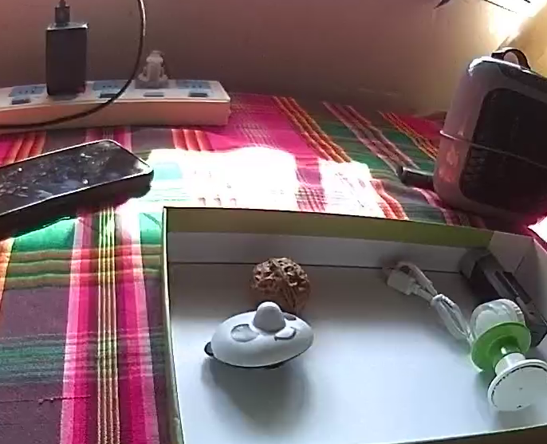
Of the grey-white spinning-top-shaped gadget @ column 261, row 339 and the black charger @ column 66, row 55, the one nearer the lens is the grey-white spinning-top-shaped gadget.
Of the walnut @ column 279, row 280 and the power strip @ column 92, row 94, the one nearer the lens is the walnut.
Of the small green-and-white handheld fan @ column 504, row 351 and the dark phone @ column 34, row 186, the one nearer the lens is the small green-and-white handheld fan.
Of point column 445, row 410 and point column 190, row 69, the one nearer the lens is point column 445, row 410.
Of point column 241, row 414 and point column 117, row 228, the one nearer the lens is point column 241, row 414.
Of point column 143, row 319 and point column 55, row 414, the one nearer the lens is point column 55, row 414.
Point column 375, row 353 is at a depth of 0.227 m.
